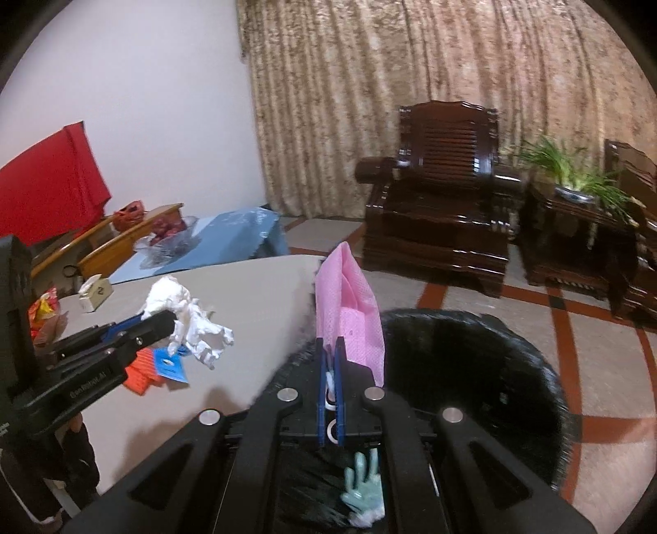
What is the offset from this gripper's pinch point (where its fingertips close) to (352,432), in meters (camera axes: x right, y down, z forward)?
(0.006, 0.009, -0.064)

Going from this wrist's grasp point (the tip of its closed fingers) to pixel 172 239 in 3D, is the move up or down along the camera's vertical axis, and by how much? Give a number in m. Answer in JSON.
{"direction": "up", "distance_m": 0.167}

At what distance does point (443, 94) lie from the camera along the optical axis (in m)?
1.281

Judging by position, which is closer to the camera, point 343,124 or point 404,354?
point 404,354

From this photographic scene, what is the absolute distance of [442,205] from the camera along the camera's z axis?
126.6cm

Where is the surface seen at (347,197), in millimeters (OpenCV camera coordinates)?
(172, -756, 2231)

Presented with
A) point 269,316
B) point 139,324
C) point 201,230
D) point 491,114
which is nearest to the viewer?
point 139,324

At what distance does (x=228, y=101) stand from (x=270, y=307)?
2.485m

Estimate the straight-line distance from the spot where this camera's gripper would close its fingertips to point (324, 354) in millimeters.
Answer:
22

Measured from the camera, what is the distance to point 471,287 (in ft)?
3.841

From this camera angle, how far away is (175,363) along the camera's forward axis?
0.320 m

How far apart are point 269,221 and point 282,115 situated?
1670 millimetres

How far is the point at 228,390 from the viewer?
0.289m

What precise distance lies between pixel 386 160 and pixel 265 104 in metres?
1.727

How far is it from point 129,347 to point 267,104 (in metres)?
2.735

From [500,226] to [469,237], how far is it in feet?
0.535

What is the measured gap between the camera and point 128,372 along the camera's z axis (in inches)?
10.95

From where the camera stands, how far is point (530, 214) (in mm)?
1284

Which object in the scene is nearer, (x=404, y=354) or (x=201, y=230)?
(x=404, y=354)

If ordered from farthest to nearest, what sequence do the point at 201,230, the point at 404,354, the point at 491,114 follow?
1. the point at 491,114
2. the point at 201,230
3. the point at 404,354

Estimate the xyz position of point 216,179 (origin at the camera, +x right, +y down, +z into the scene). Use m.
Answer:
(-1.044, -0.934, 2.051)

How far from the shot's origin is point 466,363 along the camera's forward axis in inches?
11.13

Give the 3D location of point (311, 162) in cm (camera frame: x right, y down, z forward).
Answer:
(-16.0, -110.9, 219.7)

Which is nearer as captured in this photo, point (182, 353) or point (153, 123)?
point (182, 353)

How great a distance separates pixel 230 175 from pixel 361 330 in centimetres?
248.7

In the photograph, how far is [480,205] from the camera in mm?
1239

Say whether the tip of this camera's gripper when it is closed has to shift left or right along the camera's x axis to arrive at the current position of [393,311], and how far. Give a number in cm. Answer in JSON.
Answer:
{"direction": "right", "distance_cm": 8.5}
